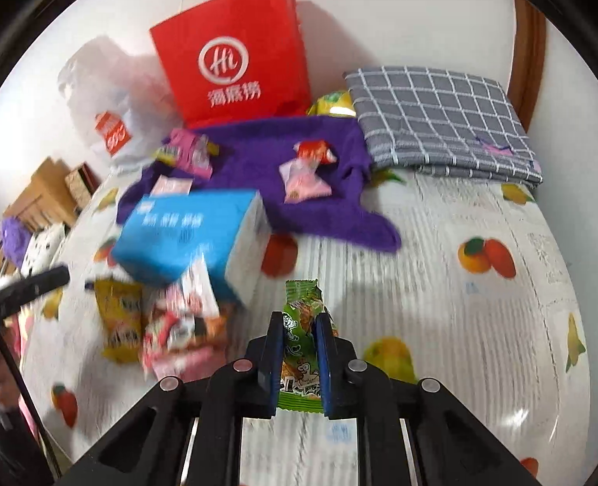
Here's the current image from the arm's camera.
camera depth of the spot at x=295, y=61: 11.2 inches.
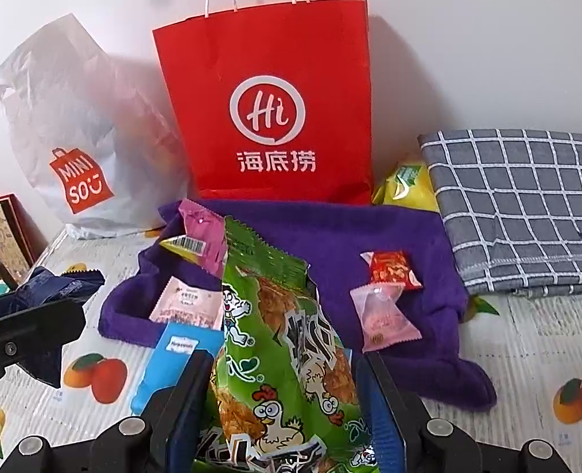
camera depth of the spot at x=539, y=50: 14.0 inches.
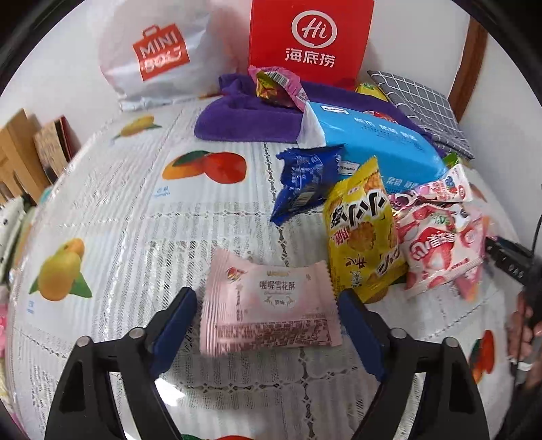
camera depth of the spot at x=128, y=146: 8.3 inches.
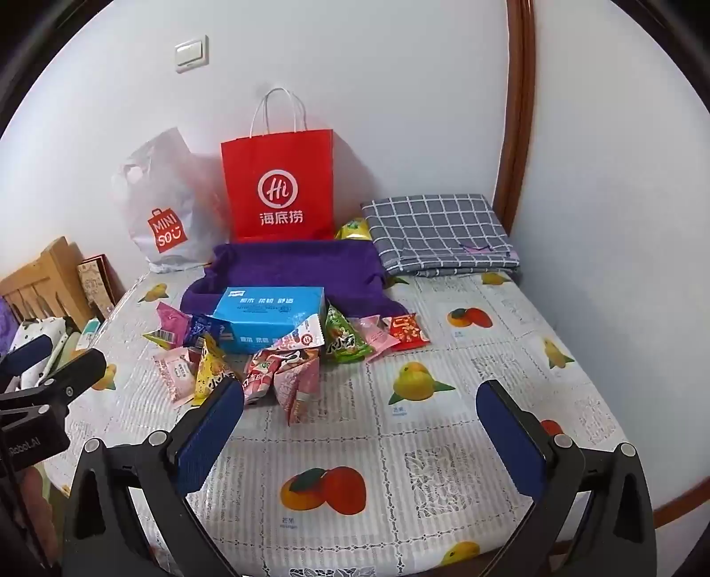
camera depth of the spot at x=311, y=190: 20.5 inches.
